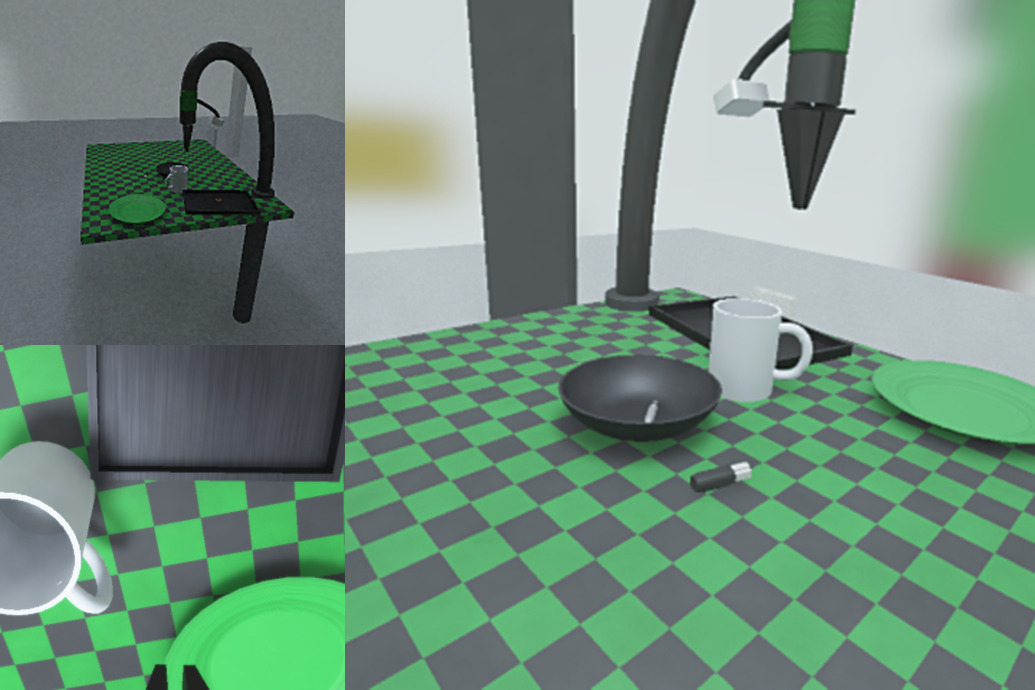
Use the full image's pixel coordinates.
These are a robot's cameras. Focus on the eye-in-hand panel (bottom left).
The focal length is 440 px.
What is the depth value of the plate at (293, 651) in m?

0.38 m.

From where this photo was taken, how far away is the mug at (23, 538) in m?

0.30 m.

Depth reading at point (293, 654) in m?

0.38 m.

From this vantage point, how far off is point (193, 576) in m?

0.35 m.

